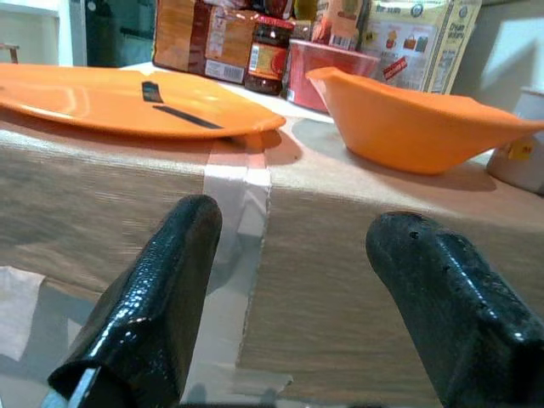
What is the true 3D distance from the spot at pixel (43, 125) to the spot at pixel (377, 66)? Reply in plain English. About 51.7 cm apart.
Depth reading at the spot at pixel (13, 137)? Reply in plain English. Its depth is about 18.7 cm.
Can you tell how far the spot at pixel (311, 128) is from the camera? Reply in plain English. The spot at pixel (311, 128) sits about 37.1 cm away.
